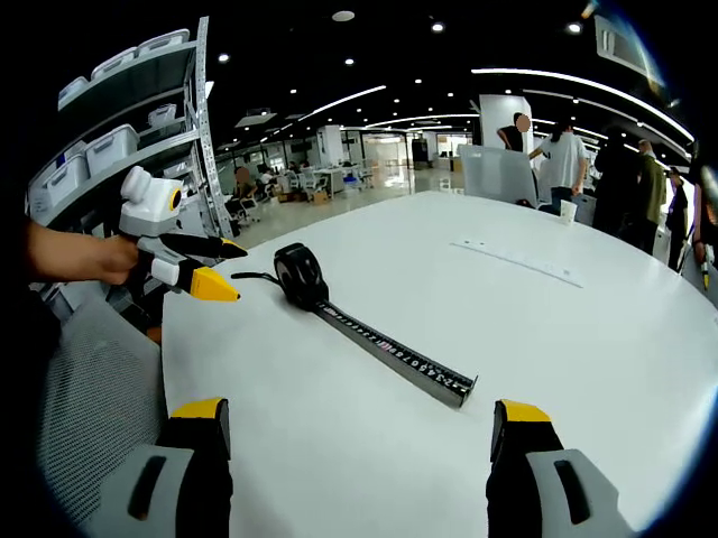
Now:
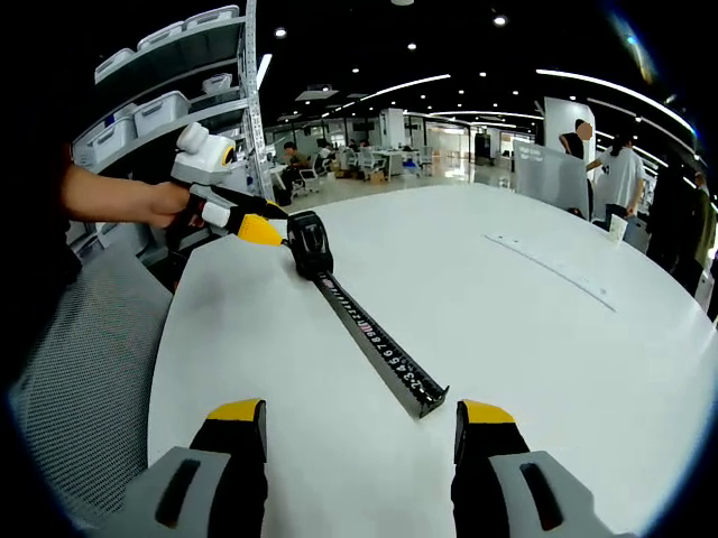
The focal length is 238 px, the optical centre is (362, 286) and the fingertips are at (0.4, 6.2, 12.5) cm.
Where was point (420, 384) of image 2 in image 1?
[452, 381]
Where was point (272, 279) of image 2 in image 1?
[269, 316]
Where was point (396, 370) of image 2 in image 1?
[428, 375]
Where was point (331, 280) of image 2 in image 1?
[332, 308]
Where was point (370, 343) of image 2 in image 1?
[396, 359]
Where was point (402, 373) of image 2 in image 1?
[434, 377]
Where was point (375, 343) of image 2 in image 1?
[400, 358]
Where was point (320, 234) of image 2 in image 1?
[313, 265]
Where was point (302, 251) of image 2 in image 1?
[298, 284]
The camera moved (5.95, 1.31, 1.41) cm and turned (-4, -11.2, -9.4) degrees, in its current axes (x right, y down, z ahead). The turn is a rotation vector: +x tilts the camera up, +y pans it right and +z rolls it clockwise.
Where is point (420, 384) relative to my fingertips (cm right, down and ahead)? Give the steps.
In image 1: (452, 381)
Lens distortion: too large to triangulate
Estimated depth ≈ 16.5 cm
Right of the camera ≈ 4.4 cm
Down from the camera ≈ 7.4 cm
Offset = (right, down, depth) - fingertips = (4.4, 7.4, 16.5) - (0.4, 6.2, 12.5) = (4.0, 1.2, 4.0) cm
Between the fingers? no
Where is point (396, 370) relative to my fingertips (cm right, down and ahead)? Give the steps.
In image 1: (428, 375)
Lens distortion: small
With the camera's turn undone = (428, 375) rotated by (4, 11.2, 9.4) degrees = (464, 376)
Parallax in x = 464 - 396 = 68 px
Pixels from centre = 464 - 362 = 102 px
Depth = (focal length × move right - pixels from centre × move ahead) / parallax = (238 × 5.95 - 102 × 1.41) / 68 = (1416.1 - 143.82) / 68 = 1272.28 / 68 = 18.7 cm
Right of the camera ≈ 2.9 cm
Down from the camera ≈ 7.0 cm
Offset = (right, down, depth) - fingertips = (2.9, 7.0, 18.7) - (0.4, 6.2, 12.5) = (2.5, 0.8, 6.2) cm
Between the fingers? no
